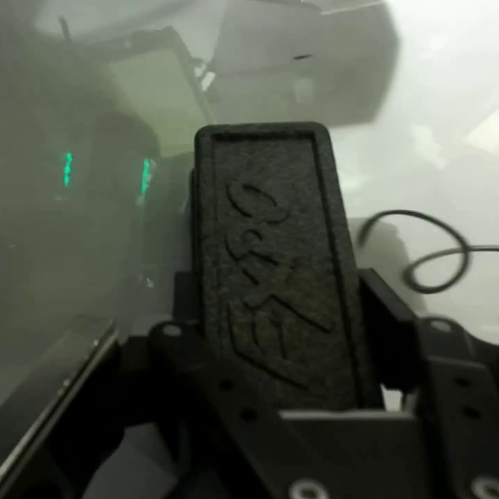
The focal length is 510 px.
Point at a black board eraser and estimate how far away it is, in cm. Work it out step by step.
Pixel: (283, 270)
Edge pixels: (197, 284), (353, 255)
Size in pixels = sqrt((353 - 197)^2 + (284 - 255)^2) = 159 px
True size ≈ 5.0 cm
Distance from the camera = focal length * true size / size in pixels = 510 * 5.0 / 159 = 16.0 cm
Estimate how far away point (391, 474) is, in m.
0.083
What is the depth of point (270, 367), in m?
0.139
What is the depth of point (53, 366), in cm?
10.7
